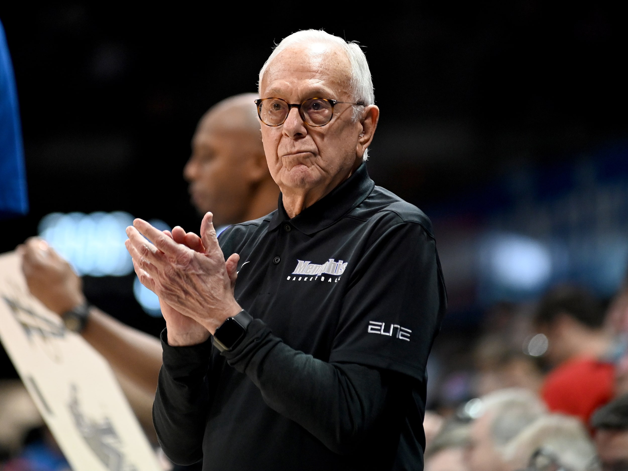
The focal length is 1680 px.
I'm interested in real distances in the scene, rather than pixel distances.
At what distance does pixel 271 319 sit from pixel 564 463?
11.3 feet

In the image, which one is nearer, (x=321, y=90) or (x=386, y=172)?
(x=321, y=90)

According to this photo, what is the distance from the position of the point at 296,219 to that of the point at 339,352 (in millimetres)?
512

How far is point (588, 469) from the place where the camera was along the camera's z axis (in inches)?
253

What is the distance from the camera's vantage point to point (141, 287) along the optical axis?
20208 mm

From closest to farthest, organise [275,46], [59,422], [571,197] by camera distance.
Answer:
[275,46]
[59,422]
[571,197]

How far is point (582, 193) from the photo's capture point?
1479 cm

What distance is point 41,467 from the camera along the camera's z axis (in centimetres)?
1368

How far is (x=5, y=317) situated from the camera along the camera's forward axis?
180 inches

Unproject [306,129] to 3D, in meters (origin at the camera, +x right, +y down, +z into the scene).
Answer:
(-0.01, -0.20, 3.17)

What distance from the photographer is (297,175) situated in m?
3.19

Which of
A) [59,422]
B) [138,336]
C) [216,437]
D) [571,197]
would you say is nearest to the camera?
[216,437]

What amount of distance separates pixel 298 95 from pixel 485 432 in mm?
4125

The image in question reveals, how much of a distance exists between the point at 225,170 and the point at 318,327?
282cm

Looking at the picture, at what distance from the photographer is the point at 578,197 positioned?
1489cm

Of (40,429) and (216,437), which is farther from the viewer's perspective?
(40,429)

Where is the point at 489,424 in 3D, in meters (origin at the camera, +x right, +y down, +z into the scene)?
(0.74, 0.80, 7.10)

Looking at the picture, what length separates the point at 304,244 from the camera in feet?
10.5

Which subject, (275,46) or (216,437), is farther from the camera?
(275,46)

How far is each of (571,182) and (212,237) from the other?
40.8ft

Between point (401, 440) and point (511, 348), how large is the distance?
933 cm

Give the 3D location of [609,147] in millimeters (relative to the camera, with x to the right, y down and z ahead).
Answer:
(2604, -776, 14780)

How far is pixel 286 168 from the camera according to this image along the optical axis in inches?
127
